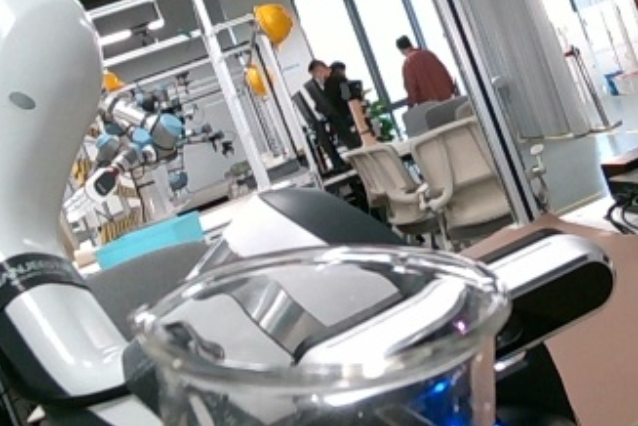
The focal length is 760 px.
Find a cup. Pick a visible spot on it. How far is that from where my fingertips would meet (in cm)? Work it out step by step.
Where the fingertips would meet: at (362, 407), depth: about 16.4 cm
Cup: at (326, 374), depth: about 9.2 cm
Ahead = object depth - fingertip depth = 9.2 - 16.4 = -7.2 cm
Right of the fingertips: about 0.0 cm
Down from the fingertips: about -3.0 cm
Distance = sqrt(ahead^2 + right^2 + down^2) = sqrt((-7.2)^2 + 0.0^2 + (-3.0)^2) = 7.8 cm
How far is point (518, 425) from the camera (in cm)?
20.9
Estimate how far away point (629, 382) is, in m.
0.656
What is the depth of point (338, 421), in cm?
9.3
